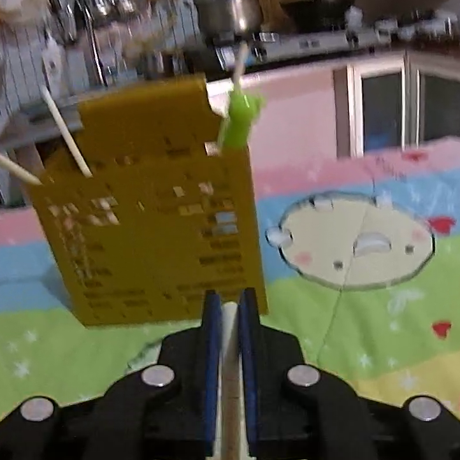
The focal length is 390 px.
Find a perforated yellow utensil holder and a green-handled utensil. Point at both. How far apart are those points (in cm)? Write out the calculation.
Perforated yellow utensil holder: at (157, 238), depth ≈ 26.1 cm
Green-handled utensil: at (239, 120), depth ≈ 22.8 cm
Gap in the image plane ≈ 9.1 cm
Depth gap = 26.1 − 22.8 = 3.3 cm
Distance = √(gap in the image plane² + depth gap²) = √(9.1² + 3.3²) = 9.7 cm
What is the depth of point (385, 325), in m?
0.245
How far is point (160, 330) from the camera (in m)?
0.283
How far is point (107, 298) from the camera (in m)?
0.284
